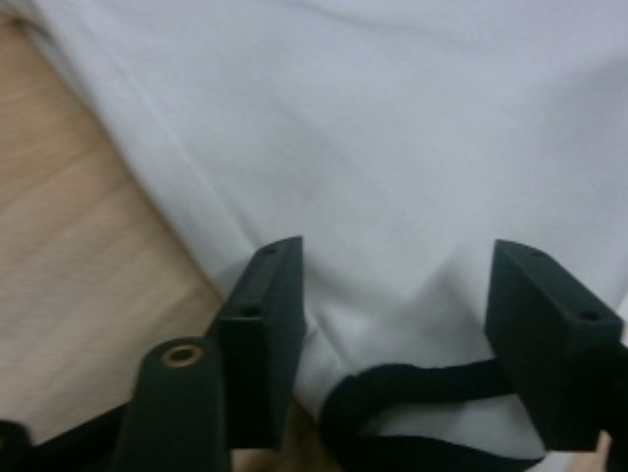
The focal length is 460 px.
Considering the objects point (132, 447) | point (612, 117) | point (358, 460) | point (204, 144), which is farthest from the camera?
point (612, 117)

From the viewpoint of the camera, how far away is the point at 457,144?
0.144 meters

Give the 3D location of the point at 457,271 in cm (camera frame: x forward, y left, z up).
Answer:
(11.3, -3.6, -0.9)

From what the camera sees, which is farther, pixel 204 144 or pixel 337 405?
pixel 204 144

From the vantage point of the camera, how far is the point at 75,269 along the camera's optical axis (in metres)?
0.112

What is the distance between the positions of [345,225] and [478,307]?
1.51 inches

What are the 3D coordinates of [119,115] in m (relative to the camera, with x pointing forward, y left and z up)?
(0.110, 0.044, 0.028)

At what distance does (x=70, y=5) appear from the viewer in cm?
12.1

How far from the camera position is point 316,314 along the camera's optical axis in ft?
0.322

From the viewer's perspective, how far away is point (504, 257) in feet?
0.287

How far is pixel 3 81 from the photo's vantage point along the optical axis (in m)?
0.132

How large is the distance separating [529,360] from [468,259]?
0.043 meters

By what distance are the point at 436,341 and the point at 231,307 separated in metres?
0.050

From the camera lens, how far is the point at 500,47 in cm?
17.6

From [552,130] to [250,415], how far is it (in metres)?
0.150

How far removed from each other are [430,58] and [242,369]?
13.7 cm

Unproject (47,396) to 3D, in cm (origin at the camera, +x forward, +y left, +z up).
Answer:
(9.9, 5.4, -3.3)

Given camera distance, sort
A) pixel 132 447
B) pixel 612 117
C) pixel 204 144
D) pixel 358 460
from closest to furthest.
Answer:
pixel 132 447 < pixel 358 460 < pixel 204 144 < pixel 612 117

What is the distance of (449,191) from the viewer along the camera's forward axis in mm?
131

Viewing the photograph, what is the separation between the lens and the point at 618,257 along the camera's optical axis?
0.141m

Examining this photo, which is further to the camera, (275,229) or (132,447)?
(275,229)

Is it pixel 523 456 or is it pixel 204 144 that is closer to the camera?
pixel 523 456
